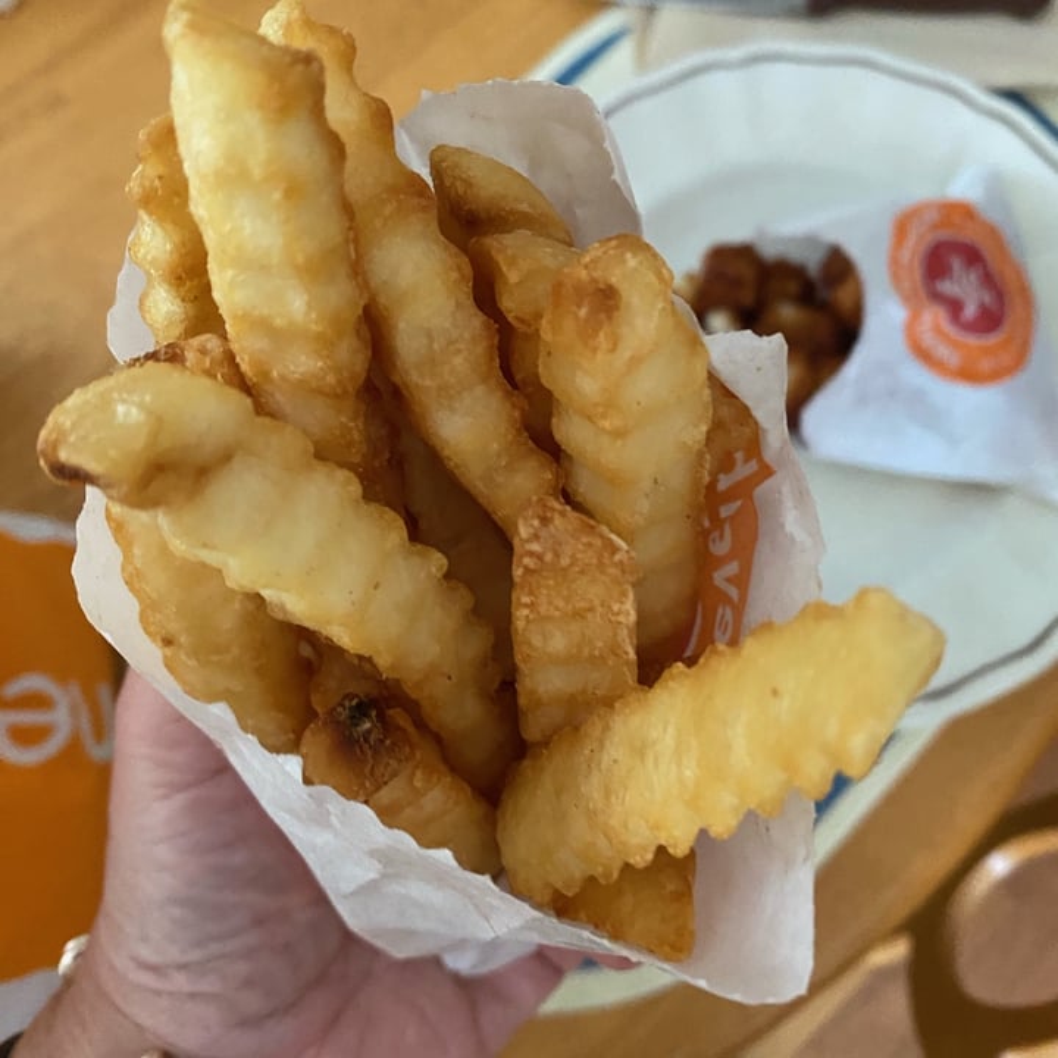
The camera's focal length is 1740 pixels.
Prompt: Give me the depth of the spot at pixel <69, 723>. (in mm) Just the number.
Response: 389

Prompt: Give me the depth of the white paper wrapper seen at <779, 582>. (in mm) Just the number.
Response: 276

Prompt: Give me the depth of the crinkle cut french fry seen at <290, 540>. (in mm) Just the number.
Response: 231

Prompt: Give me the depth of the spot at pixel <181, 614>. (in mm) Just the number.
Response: 249

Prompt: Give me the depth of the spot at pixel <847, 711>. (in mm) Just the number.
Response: 222

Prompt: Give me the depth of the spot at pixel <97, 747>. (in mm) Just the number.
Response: 392

